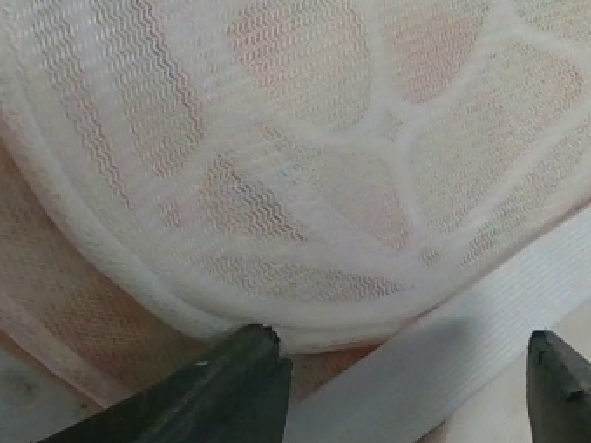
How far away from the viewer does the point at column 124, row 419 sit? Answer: 3.9 inches from the camera.
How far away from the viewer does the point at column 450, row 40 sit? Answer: 6.7 inches from the camera.
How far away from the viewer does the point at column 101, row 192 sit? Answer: 5.4 inches from the camera.
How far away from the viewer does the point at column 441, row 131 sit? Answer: 6.8 inches from the camera.
